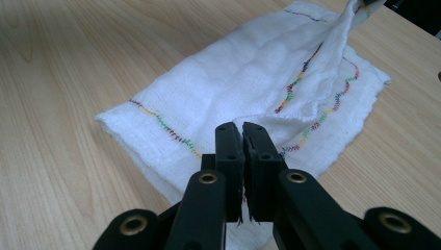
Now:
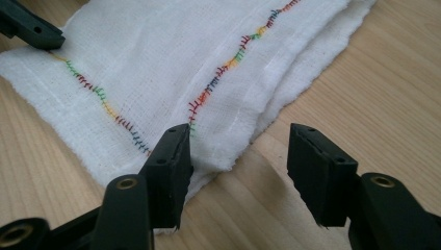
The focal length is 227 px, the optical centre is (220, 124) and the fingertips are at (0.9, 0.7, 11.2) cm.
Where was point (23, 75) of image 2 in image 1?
[126, 128]
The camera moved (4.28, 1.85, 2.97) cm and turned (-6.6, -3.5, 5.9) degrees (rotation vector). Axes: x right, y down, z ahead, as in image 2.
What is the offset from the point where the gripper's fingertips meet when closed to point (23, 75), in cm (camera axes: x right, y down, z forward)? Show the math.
Same point in image 1: (126, 128)
Lens distortion: small
Corrected for the turn = (126, 128) rotated by (6.6, 3.5, -5.9) degrees = (141, 111)
Parallax in x = 141 - 23 = 118 px
Pixels from centre = 141 - 220 = -79 px
Depth = (focal length · move right - pixels from centre · move ahead) / parallax = (227 · 4.28 - (-79) · 2.97) / 118 = (971.56 - (-234.63)) / 118 = 1206.19 / 118 = 10.2 cm
Right of the camera = (x - centre x) · depth / focal length = (23 - 220) · 10.2 / 227 = -8.9 cm
Down from the camera = (y - centre y) · depth / focal length = (75 - 124) · 10.2 / 227 = -2.2 cm
Offset = (right, down, depth) - fingertips = (-8.9, -2.2, 10.2) - (0.9, 0.7, 11.2) = (-9.8, -2.9, -1.0) cm
Between the fingers? no
